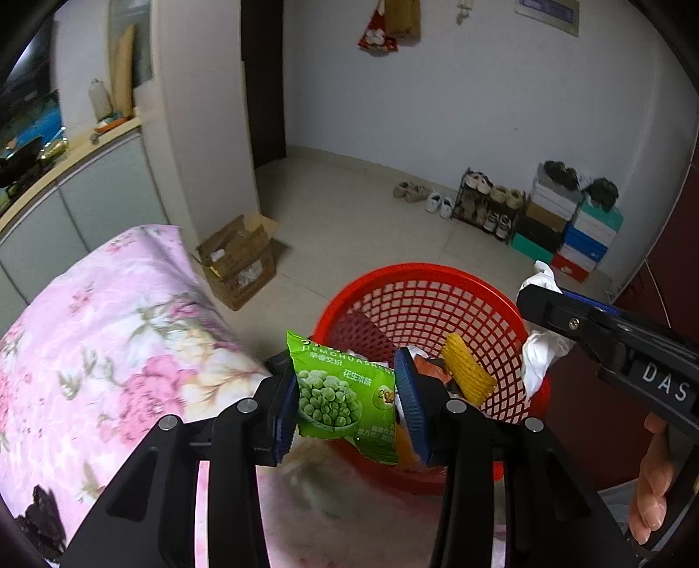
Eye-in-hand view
[request] checking depth order, the spot at pixel (410, 213) or the spot at pixel (129, 262) nearer the camera?
[reply] The spot at pixel (129, 262)
[request] How far does the spot at pixel (488, 208) lie from the point of view of this shot?
[reply] 1.40 metres
[request] Tell me how far it is between the spot at pixel (378, 266) and the spot at pixel (267, 129).
[reply] 1.56 metres
